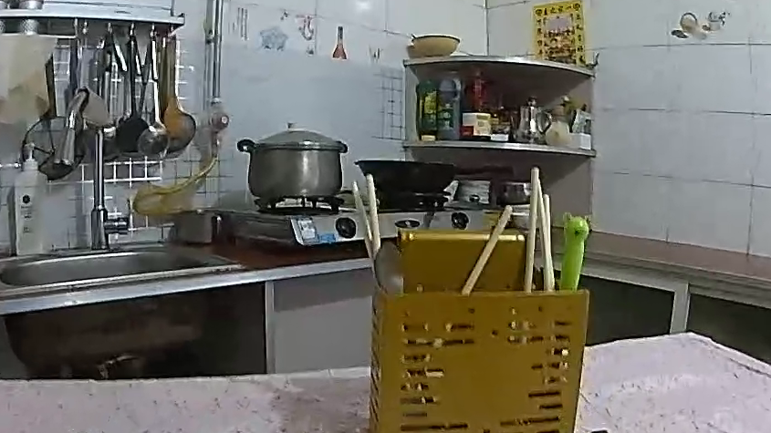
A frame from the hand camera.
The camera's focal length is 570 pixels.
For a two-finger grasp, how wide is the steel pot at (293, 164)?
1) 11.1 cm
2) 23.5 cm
2) 23.5 cm
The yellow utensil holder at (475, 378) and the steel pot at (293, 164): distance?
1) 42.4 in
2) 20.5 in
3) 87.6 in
1) 42.4 in
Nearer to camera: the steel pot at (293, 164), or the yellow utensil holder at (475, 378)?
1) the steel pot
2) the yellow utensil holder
2) the yellow utensil holder
